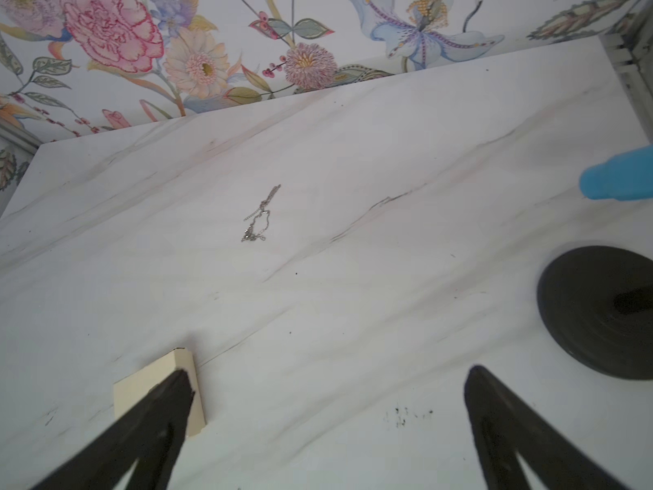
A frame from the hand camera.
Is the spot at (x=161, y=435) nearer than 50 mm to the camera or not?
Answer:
No.
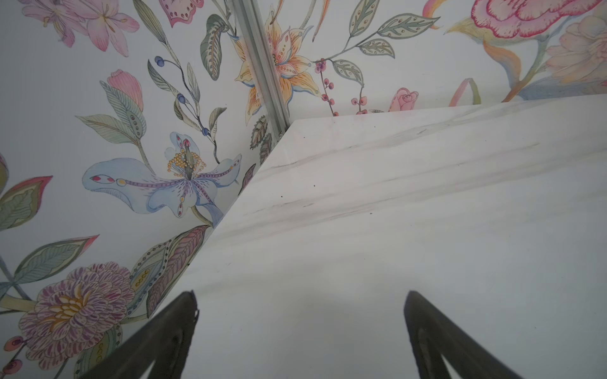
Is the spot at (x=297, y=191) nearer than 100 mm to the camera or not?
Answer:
No.
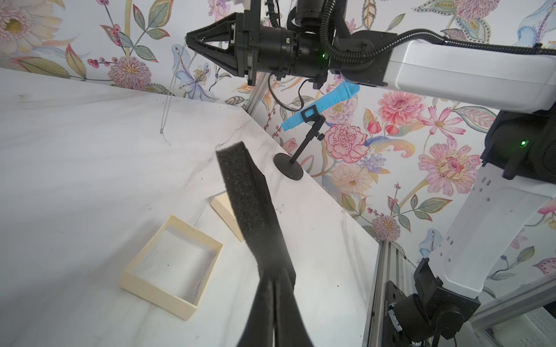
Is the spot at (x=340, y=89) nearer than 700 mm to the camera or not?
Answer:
Yes.
